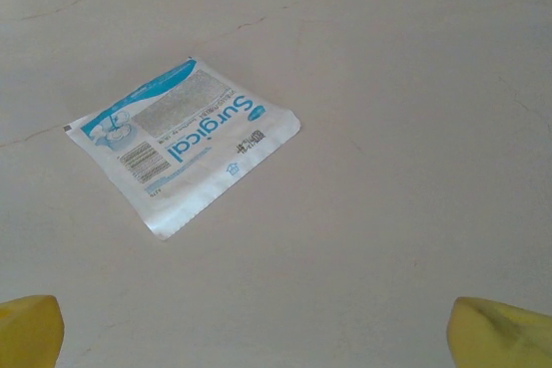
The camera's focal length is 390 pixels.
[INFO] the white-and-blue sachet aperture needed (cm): 9.2
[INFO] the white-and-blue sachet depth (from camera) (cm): 22.2
